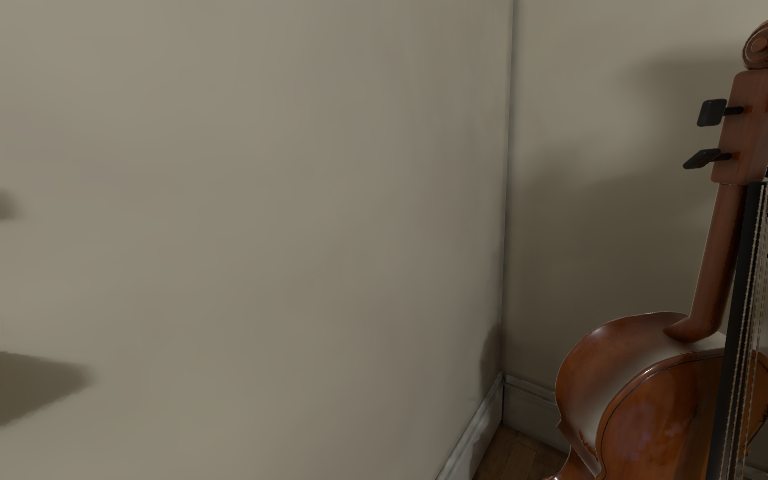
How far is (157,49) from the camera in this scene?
29.7 cm

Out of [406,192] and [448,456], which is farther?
[448,456]

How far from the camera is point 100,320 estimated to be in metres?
0.29

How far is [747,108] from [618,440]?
1.800 ft

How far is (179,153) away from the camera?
32.2 centimetres

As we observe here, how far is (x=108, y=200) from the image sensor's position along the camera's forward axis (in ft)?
0.93

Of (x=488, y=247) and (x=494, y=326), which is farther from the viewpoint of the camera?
(x=494, y=326)

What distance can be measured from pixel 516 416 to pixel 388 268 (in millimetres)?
1153

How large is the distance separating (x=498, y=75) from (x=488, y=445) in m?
1.40

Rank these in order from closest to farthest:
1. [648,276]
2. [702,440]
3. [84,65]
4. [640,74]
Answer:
[84,65], [702,440], [640,74], [648,276]

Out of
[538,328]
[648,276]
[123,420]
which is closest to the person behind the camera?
[123,420]

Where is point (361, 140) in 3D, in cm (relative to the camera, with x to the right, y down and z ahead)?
(-3.7, -16.4, 52.4)

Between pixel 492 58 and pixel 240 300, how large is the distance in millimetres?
899

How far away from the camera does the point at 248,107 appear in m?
0.37

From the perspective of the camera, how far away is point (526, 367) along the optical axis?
128.1 cm

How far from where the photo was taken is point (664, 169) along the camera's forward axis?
0.85 meters

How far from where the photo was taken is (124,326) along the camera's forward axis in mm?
305

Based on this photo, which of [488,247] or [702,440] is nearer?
[702,440]

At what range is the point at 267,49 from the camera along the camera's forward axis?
37.9 cm

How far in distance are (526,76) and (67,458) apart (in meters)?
1.23

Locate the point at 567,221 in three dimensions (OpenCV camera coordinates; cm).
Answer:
(59.6, -6.0, 103.2)

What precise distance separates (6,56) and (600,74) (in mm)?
1128

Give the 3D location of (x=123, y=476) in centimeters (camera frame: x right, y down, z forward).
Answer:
(-26.3, 23.9, 32.1)
